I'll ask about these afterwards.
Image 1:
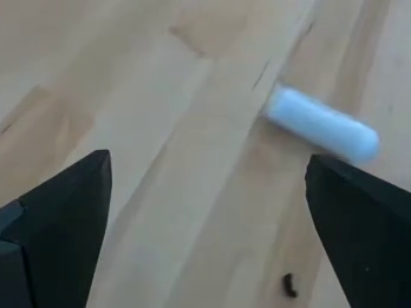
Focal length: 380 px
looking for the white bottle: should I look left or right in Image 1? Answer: Right
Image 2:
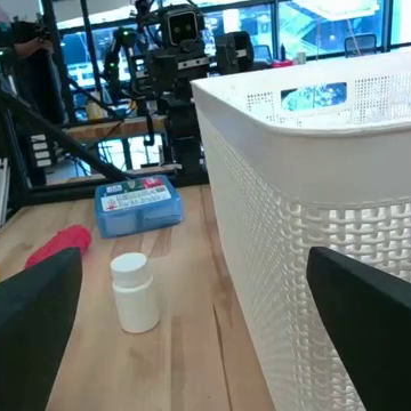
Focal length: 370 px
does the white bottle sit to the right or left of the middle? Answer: Left
